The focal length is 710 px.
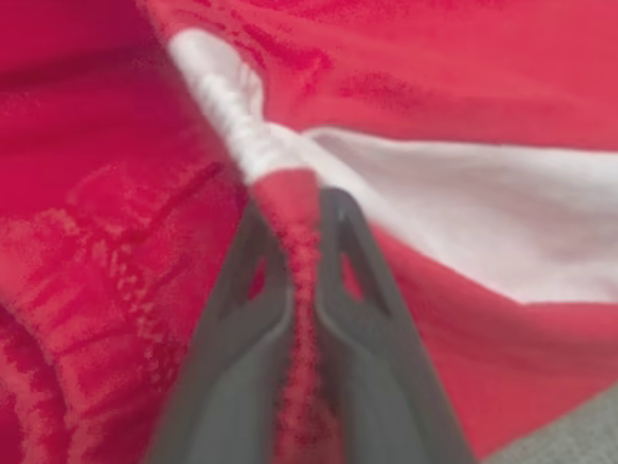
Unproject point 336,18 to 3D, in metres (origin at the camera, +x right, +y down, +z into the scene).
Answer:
(0.006, -0.046, 0.149)

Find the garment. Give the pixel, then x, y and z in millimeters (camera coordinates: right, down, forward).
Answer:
(546, 26), at (53, -46, 152)

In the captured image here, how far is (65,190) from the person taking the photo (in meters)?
0.14

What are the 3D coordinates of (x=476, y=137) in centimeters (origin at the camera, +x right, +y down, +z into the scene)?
(3.0, -1.7, 12.4)

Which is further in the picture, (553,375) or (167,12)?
(553,375)

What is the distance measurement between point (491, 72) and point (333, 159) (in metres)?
0.04

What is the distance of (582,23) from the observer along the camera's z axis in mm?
152

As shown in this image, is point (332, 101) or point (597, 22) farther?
point (597, 22)

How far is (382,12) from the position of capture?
151 millimetres

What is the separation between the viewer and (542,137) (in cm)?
12.5

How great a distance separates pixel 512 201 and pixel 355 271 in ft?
0.16

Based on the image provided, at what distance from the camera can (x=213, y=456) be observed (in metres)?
0.07

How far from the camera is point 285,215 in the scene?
92mm

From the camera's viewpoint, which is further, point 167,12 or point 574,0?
point 574,0

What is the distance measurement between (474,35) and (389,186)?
0.05 meters

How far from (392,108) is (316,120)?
0.01 metres

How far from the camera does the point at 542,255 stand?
0.438ft

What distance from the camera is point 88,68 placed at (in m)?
0.14
